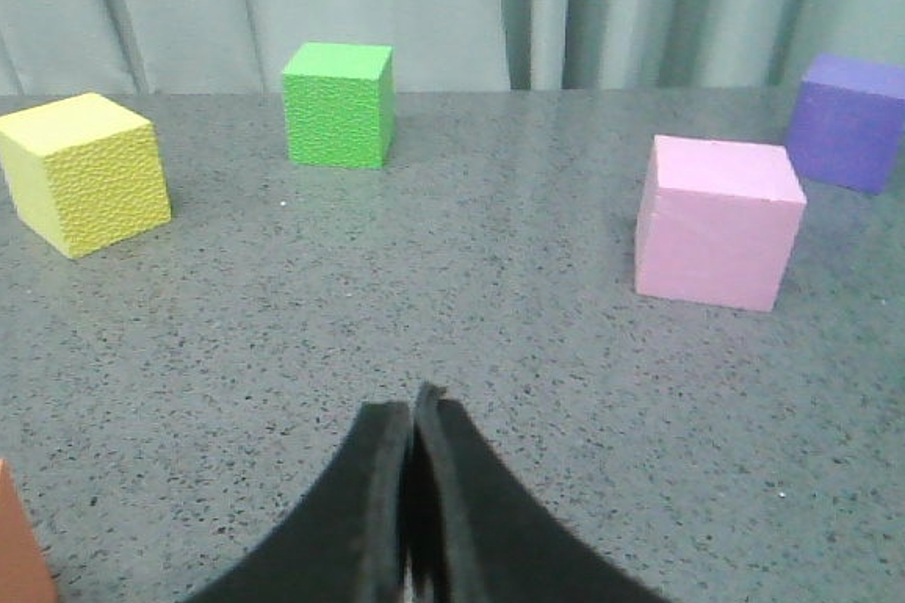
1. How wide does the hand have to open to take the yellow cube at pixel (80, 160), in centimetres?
8.4 cm
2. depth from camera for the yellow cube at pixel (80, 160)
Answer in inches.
15.1 in
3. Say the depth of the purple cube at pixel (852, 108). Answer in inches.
17.9 in
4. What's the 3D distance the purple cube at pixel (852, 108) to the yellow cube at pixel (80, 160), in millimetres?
431 mm
